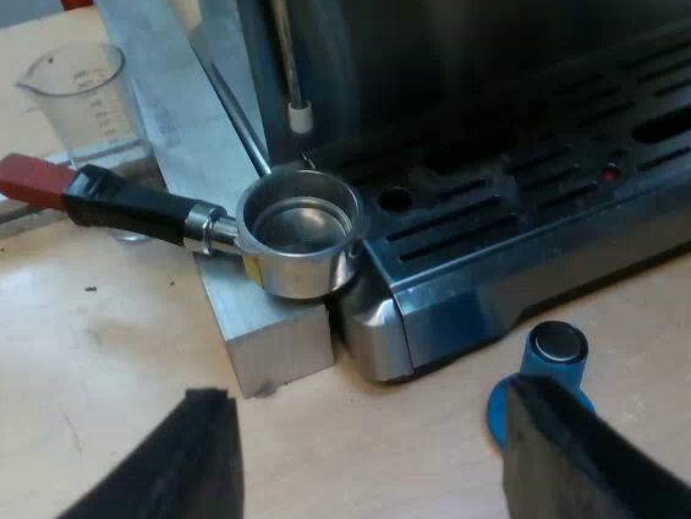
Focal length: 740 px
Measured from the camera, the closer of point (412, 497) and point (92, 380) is point (412, 497).
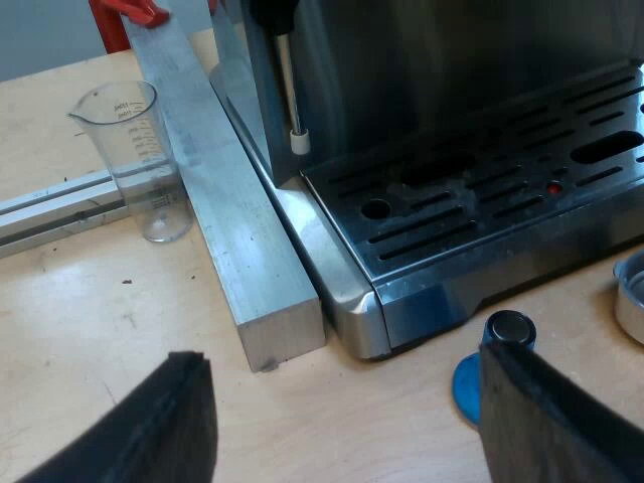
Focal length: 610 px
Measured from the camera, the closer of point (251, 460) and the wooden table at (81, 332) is point (251, 460).
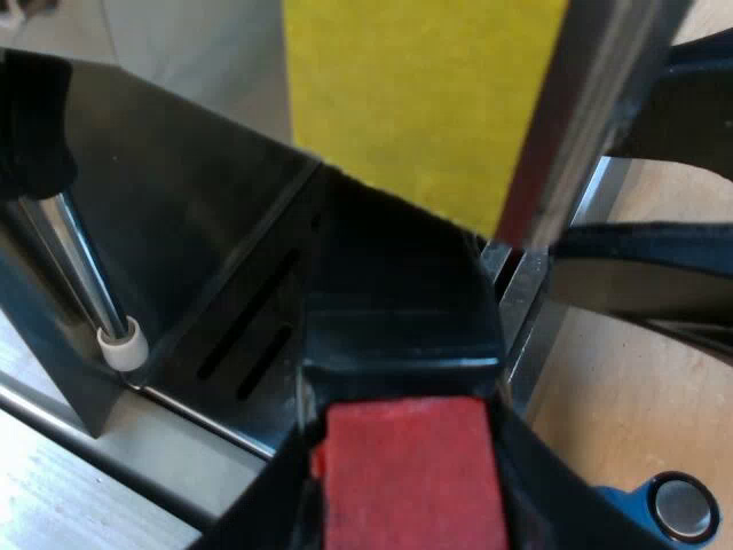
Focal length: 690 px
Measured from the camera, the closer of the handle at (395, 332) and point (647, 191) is the handle at (395, 332).
